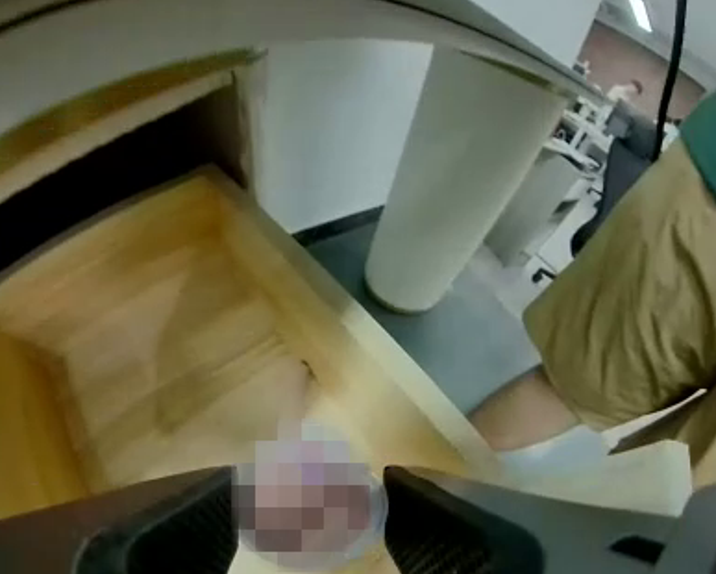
Prompt: Does the open wood drawer @ x=111, y=328 lie beyond 100 millimetres of the camera? Yes or no?
Response: Yes.

Prompt: If I'm looking through this camera, how far away is the point at x=252, y=293 in mm?
Response: 219

Prompt: Along the viewing direction, how far away is the point at x=58, y=336 in mm?
Response: 146

Prompt: I want the one farther from the camera, the point at x=550, y=223 or the point at x=128, y=243.
Response: point at x=550, y=223

Prompt: The point at x=454, y=443 vs the point at x=113, y=369, which is nearer the lens?
Response: point at x=454, y=443

Prompt: How far would I have to move to get from the open wood drawer @ x=111, y=328 to the point at x=58, y=336 in a straight line in mm?
Response: 47

Prompt: Guess how far the point at x=132, y=274 is from the lens. Answer in mm.
Response: 177

Prompt: Checking: how far is the point at x=128, y=243 from the point at x=550, y=223 in mm?
Response: 1724

